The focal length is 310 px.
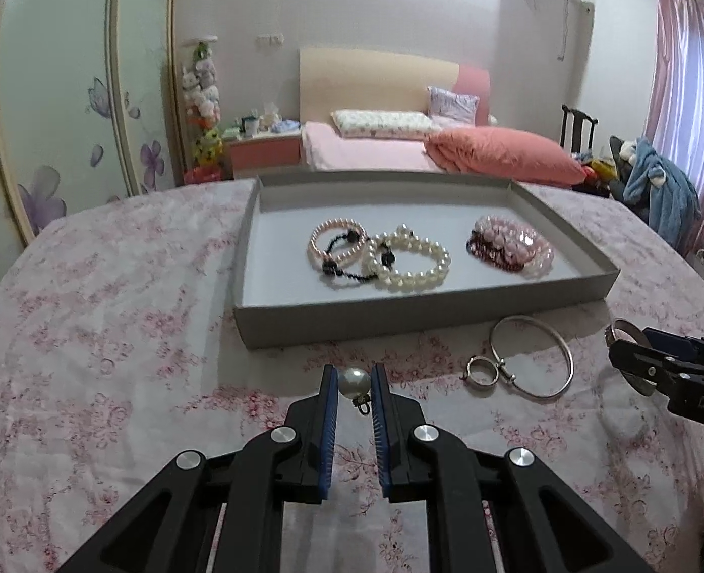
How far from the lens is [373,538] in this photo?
10.2 cm

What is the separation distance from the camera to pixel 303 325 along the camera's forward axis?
173mm

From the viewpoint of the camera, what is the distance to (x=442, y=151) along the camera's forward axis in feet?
4.625

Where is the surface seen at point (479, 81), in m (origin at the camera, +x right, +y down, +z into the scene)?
(1.005, -1.643, 1.931)

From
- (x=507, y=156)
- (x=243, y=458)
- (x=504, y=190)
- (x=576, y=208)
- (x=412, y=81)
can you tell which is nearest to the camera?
(x=243, y=458)

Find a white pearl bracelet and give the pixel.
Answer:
(413, 266)

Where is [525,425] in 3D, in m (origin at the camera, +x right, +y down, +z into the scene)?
(0.099, 0.079, 0.145)

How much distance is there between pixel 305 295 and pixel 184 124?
7.082 feet

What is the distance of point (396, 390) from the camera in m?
0.165

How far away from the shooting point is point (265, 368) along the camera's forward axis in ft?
0.561

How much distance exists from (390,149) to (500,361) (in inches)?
63.34

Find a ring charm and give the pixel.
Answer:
[532,357]

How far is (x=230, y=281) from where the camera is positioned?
0.228 meters

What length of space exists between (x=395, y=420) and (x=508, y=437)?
0.103 meters

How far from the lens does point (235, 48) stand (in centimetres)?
154.2

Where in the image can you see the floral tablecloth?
(103, 322)

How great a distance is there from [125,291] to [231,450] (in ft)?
0.571

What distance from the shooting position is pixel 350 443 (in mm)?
140

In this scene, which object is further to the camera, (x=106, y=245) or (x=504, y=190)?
(x=504, y=190)

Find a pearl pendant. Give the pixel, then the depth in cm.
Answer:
(353, 382), 12.4 cm

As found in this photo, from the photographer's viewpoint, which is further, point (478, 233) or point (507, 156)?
point (507, 156)
